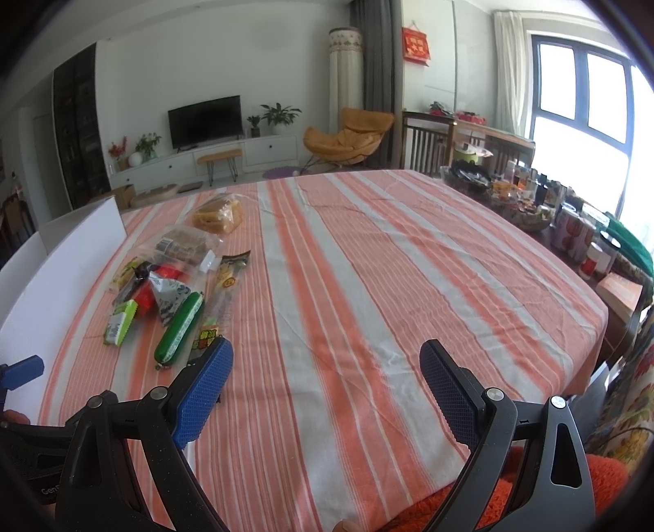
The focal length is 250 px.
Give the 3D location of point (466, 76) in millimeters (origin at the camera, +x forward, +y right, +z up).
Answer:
(1947, 1691, 2295)

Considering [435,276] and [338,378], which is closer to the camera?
[338,378]

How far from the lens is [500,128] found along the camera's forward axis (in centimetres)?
222.4

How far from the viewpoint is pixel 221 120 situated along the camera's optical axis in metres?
2.335

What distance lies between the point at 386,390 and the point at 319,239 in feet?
0.845

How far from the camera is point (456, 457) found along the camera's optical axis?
0.427 feet

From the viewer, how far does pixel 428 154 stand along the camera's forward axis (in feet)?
6.358

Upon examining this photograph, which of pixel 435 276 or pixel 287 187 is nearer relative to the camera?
pixel 435 276

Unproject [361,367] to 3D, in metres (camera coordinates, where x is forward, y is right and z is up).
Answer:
(0.207, 0.033, -0.085)

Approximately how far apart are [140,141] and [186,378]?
3311 millimetres

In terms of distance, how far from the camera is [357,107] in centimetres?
238.5

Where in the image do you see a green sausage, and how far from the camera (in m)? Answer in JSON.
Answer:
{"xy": [180, 327], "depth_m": 0.218}

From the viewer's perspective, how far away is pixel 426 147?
193.3cm

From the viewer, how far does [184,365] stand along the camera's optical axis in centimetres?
20.3

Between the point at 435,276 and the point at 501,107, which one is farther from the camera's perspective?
the point at 501,107

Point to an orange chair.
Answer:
[348,139]

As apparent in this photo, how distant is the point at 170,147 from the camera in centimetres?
231.8

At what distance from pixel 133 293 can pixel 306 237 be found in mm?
281

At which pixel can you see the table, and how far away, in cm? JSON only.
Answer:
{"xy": [409, 266], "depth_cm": 32.6}

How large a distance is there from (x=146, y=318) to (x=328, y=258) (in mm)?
256
